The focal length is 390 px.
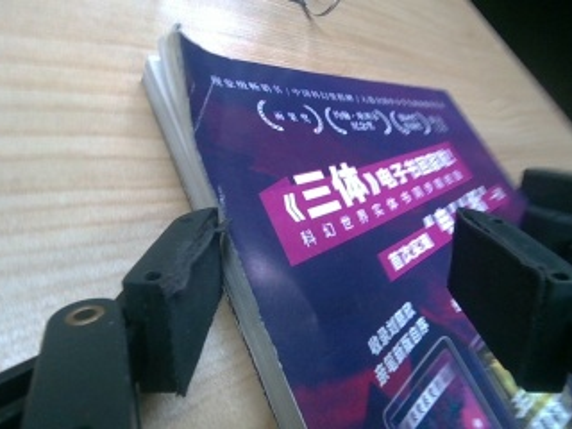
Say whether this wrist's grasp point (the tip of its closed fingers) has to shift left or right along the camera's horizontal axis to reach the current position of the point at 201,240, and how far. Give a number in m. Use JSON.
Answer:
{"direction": "left", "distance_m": 0.030}

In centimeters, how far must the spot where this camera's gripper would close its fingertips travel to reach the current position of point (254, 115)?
4.6

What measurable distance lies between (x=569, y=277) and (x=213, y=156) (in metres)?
0.09

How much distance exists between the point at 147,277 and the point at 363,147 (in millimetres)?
116

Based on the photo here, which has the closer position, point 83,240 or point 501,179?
point 83,240

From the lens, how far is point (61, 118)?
112 millimetres

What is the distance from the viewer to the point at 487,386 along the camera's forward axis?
0.348 feet

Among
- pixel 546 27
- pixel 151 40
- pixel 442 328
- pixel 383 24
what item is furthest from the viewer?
pixel 546 27

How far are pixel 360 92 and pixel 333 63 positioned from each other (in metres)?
0.03

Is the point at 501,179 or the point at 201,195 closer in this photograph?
the point at 201,195

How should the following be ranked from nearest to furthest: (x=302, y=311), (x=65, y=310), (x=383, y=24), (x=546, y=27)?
(x=65, y=310)
(x=302, y=311)
(x=383, y=24)
(x=546, y=27)

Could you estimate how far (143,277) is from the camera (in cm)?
6.4

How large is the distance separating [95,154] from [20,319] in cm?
4.8

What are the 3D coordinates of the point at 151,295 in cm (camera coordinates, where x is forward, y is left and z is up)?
(6.2, 2.1, -1.3)

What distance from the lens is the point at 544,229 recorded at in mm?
154

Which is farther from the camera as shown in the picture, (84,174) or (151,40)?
(151,40)

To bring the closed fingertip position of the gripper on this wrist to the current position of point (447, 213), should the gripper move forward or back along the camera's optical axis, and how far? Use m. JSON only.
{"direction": "forward", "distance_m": 0.052}

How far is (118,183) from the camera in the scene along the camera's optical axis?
0.363 feet

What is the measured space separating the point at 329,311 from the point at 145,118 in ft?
0.28

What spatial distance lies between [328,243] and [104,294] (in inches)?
2.25

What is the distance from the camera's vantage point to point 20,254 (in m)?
0.09

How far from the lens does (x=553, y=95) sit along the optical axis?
1.303 ft

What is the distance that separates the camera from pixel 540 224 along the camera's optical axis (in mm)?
155

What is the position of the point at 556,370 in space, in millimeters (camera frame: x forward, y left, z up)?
(69, -49, -29)

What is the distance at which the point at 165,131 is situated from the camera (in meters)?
0.12

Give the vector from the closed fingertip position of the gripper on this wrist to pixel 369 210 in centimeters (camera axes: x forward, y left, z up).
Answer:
(1.8, -1.6, 0.9)

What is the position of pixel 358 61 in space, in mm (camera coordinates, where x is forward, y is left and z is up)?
(219, -41, 87)
